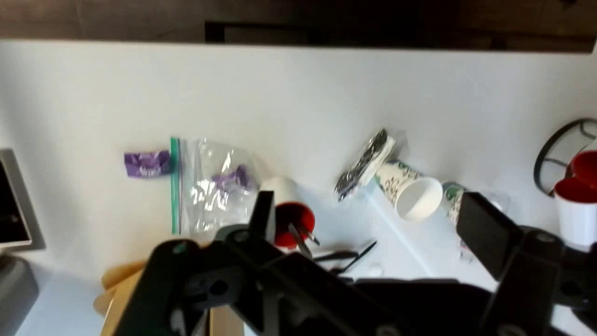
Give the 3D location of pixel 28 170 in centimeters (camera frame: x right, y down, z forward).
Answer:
(-41.8, 0.2, 52.5)

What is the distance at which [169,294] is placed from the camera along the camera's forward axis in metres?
0.09

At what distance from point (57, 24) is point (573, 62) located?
5.051 ft

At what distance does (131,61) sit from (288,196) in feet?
1.00

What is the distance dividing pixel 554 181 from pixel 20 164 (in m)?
1.03

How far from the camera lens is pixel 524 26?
3.087 feet

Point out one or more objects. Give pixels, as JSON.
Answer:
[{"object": "clear zip bag", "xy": [214, 186]}]

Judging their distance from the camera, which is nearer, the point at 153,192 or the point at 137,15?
the point at 153,192

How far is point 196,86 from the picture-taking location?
0.52 meters

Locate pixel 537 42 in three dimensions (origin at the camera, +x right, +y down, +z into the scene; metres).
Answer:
(0.630, -0.340, 0.915)

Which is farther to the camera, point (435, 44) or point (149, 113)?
point (435, 44)

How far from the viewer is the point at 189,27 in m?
1.31

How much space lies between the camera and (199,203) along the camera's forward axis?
0.60 meters

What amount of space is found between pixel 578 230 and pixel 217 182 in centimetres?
69.3

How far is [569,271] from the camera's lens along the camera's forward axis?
0.11 meters

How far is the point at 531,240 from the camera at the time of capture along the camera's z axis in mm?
115

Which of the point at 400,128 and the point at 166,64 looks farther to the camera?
the point at 400,128

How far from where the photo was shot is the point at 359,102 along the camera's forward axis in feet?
1.95
